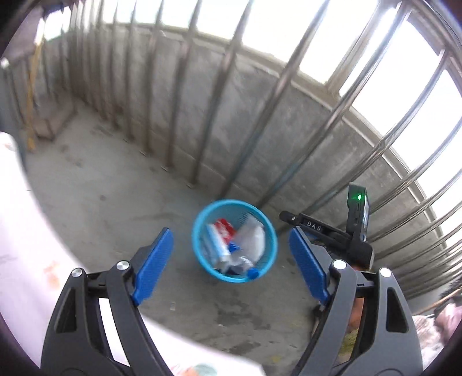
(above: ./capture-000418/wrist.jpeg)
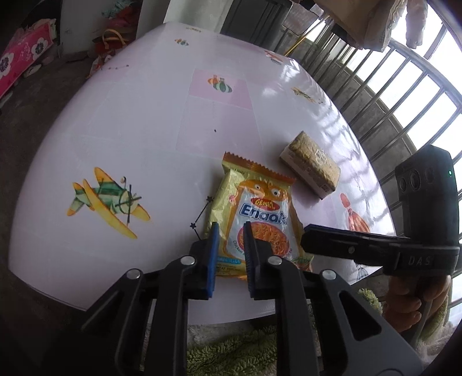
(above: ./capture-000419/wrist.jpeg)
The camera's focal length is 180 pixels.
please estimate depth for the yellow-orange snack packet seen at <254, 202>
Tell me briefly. Close to 0.156 meters.
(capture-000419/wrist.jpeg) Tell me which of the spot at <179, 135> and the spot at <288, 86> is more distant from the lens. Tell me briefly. Farther: the spot at <288, 86>
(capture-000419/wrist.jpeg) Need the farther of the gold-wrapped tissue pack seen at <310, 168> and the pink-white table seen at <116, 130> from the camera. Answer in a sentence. The farther one is the gold-wrapped tissue pack.
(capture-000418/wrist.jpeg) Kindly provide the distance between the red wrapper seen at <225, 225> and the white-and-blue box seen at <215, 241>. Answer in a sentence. That's roughly 0.073 meters.
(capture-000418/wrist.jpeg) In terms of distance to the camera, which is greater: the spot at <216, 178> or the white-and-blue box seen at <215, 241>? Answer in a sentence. It's the spot at <216, 178>.
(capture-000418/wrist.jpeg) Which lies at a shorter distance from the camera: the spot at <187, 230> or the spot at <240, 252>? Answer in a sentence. The spot at <240, 252> is nearer the lens.
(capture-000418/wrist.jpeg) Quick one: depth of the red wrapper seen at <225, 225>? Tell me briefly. 0.585 meters, roughly.
